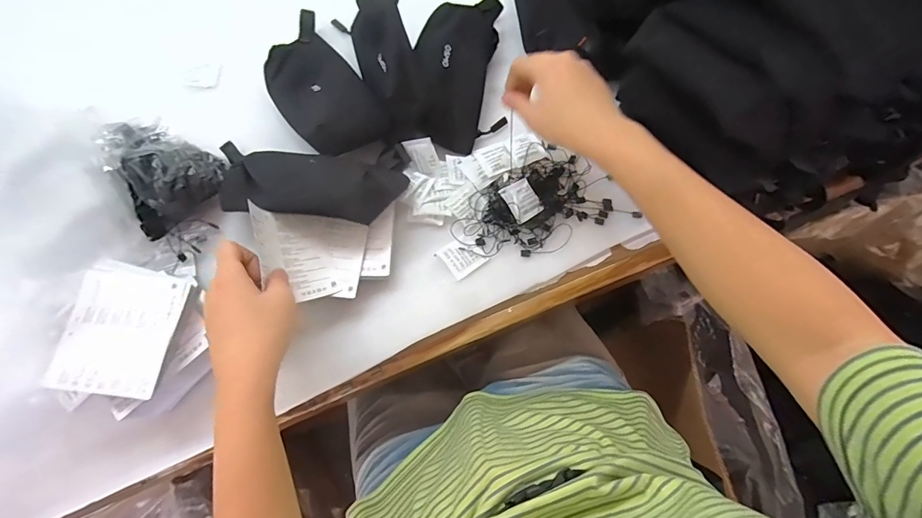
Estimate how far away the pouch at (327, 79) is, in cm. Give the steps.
Edges: (299, 13), (387, 133)
Real size ≈ 17.2 cm
Apparent size = sqrt((387 - 299)^2 + (133 - 13)^2) = 149 px
Focal length ≈ 420 px
Depth = focal length * real size / apparent size = 420 * 17.2 / 149 = 48.5 cm
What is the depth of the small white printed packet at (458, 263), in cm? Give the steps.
Edges: (449, 243), (474, 271)
Real size ≈ 4.0 cm
Apparent size = sqrt((474 - 449)^2 + (271 - 243)^2) = 38 px
Depth = focal length * real size / apparent size = 420 * 4.0 / 38 = 44.2 cm
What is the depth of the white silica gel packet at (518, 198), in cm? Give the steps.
Edges: (511, 183), (532, 218)
Real size ≈ 4.4 cm
Apparent size = sqrt((532 - 511)^2 + (218 - 183)^2) = 41 px
Depth = focal length * real size / apparent size = 420 * 4.4 / 41 = 45.1 cm
